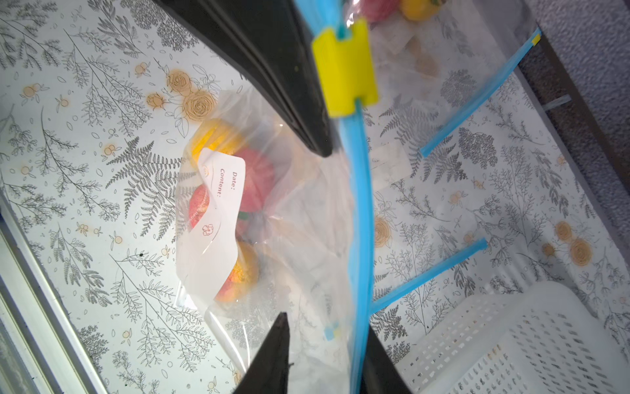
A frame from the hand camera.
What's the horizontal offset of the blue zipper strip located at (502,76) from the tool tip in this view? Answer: 288 millimeters right
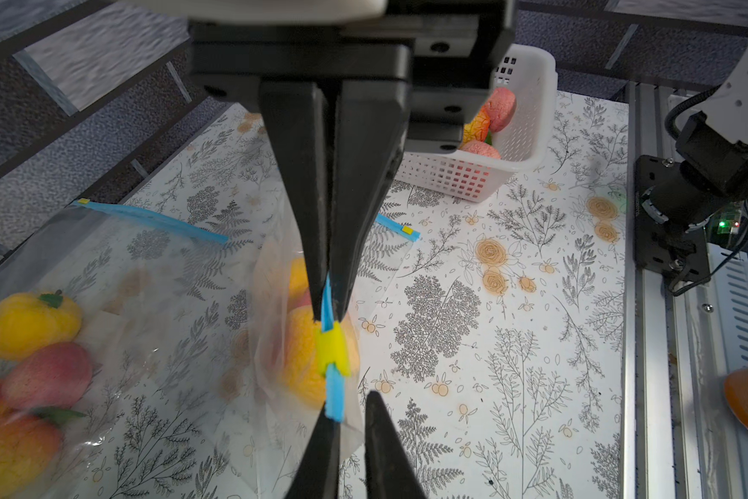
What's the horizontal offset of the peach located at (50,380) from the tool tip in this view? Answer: 293 millimeters left
